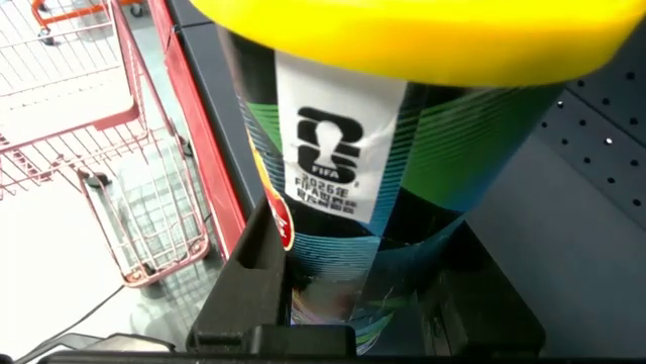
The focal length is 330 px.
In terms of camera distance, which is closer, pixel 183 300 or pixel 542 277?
pixel 542 277

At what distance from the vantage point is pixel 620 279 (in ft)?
0.819

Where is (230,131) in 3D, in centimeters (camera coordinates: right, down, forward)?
(-8.7, -4.8, 30.7)

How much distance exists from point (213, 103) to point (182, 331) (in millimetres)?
977

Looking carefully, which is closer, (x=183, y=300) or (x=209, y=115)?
(x=209, y=115)

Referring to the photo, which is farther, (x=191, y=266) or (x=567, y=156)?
(x=191, y=266)

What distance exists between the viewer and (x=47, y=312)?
1081 mm

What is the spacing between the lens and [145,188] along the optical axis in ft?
4.349

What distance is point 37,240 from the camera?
120.8 cm

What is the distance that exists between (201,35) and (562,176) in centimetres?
41.3

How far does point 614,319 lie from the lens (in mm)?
232

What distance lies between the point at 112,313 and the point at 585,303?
127.8 cm

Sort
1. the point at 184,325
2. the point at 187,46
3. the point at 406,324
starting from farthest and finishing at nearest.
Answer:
the point at 184,325
the point at 187,46
the point at 406,324

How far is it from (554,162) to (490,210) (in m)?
0.096

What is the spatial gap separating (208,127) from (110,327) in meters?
1.077

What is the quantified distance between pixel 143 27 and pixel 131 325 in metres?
1.786

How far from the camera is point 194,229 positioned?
1223 millimetres

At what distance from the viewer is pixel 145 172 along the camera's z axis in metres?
1.360

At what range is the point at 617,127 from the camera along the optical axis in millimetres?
277

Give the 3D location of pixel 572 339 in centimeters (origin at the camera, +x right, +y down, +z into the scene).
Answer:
(16.3, 10.2, 22.3)

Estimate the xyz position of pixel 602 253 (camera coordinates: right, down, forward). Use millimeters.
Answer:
(215, 53, 262)

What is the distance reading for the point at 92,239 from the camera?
1.212 meters

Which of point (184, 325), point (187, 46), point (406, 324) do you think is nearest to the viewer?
point (406, 324)
